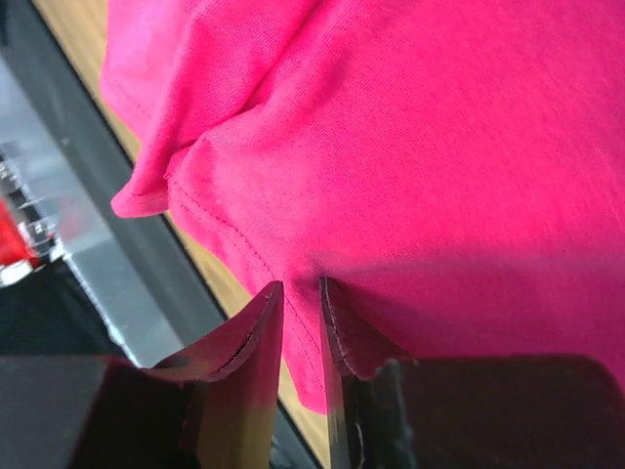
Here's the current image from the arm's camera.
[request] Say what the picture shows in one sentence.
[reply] The picture shows a close-up of a dark two-fingered gripper over a bright pink piece of fabric on a light wooden surface.
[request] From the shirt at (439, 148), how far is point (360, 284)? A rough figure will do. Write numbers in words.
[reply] Two inches.
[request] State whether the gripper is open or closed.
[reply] The gripper is slightly open, with a narrow gap between its fingertips.
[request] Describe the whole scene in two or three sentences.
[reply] A bright pink piece of fabric with stitched edges lies loosely folded on a light wooden surface, filling most of the view. Dark gripper fingers reach in from the bottom, with their tips over the fabric near its stitched edge. At the left, beyond the edge of the surface, there is a grey metallic bar and a blurry background with some red and white.
